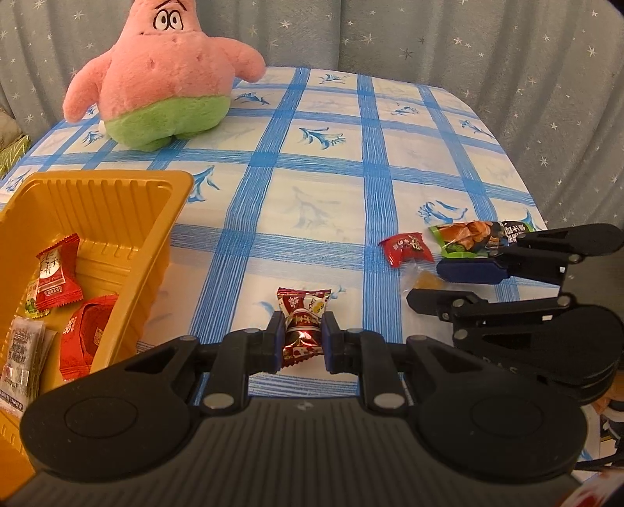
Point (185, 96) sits 247 mm from the camera.
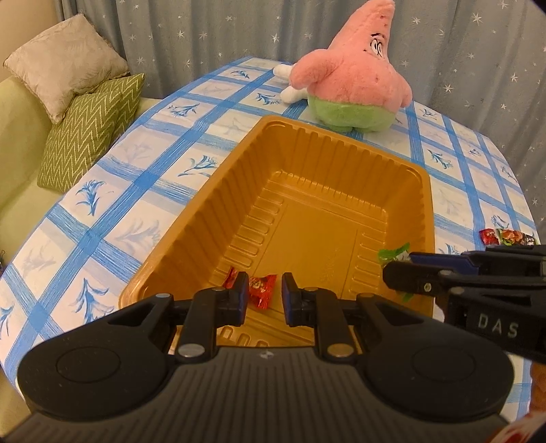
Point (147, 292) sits 159 mm from the camera.
